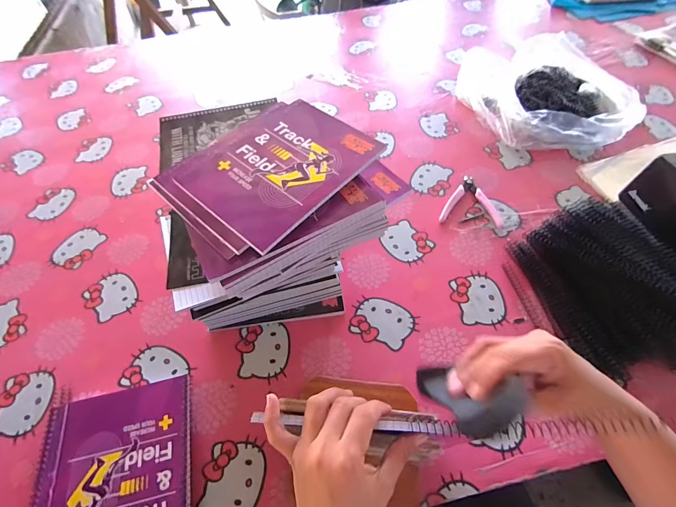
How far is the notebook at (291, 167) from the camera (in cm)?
38.3
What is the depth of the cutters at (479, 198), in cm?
58.7
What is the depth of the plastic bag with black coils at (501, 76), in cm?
71.9
